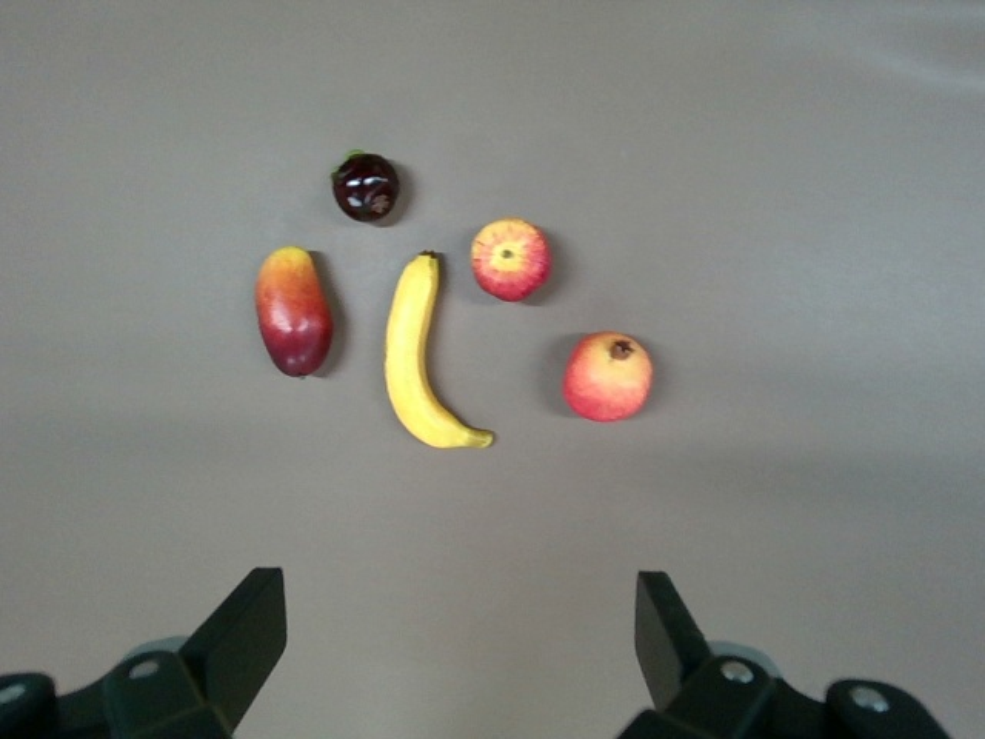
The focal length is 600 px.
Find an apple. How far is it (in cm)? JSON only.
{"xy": [610, 370], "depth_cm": 49.2}
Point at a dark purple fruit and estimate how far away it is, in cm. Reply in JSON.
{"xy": [363, 183], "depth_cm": 52.7}
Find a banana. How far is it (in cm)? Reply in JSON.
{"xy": [419, 408], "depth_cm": 55.6}
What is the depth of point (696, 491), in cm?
56.7
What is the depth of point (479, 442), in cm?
57.4
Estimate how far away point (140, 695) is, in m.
0.097
